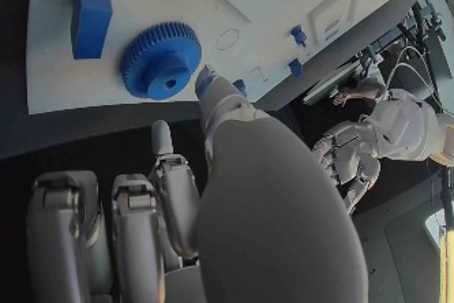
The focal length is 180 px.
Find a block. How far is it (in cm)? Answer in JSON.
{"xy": [92, 11], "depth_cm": 5.0}
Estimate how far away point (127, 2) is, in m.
0.078
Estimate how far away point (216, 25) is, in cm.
13.2
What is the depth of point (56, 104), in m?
0.107
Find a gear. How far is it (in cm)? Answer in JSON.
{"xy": [158, 59], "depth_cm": 11.2}
